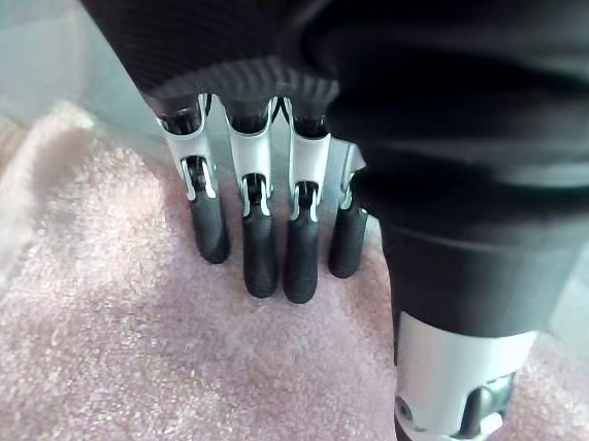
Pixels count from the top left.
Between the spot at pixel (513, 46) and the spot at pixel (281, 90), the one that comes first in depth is the spot at pixel (513, 46).
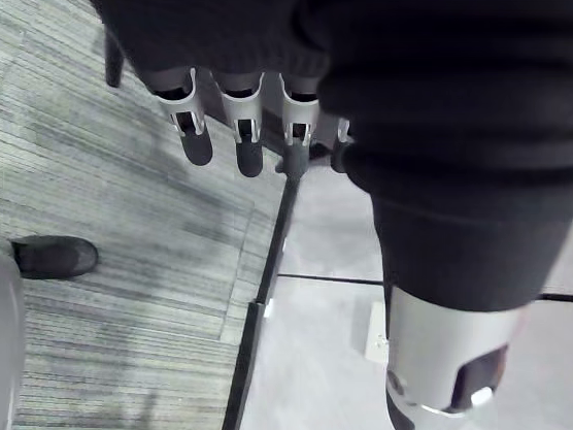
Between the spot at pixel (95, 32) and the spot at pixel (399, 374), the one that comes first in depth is the spot at pixel (399, 374).
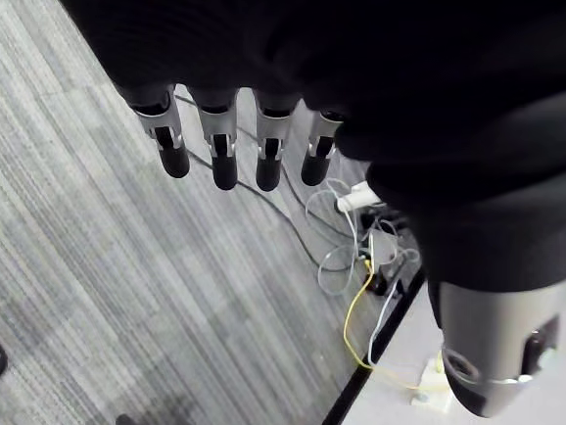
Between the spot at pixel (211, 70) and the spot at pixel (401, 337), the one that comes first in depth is the spot at pixel (211, 70).
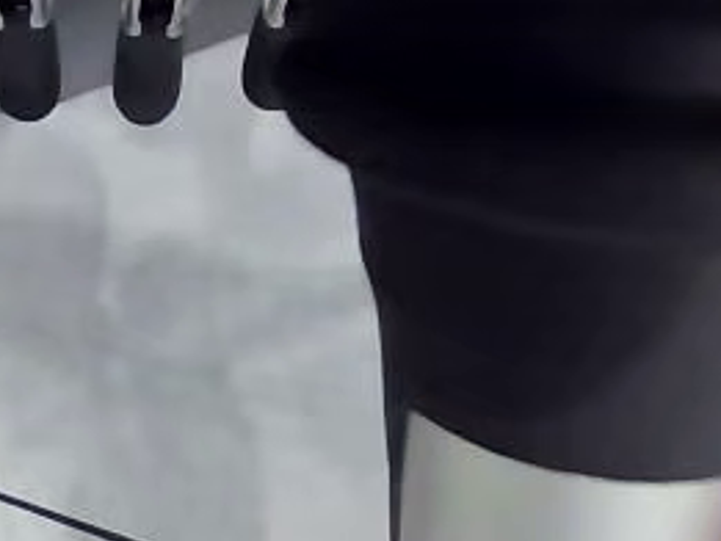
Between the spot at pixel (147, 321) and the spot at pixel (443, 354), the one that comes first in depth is the spot at pixel (443, 354).
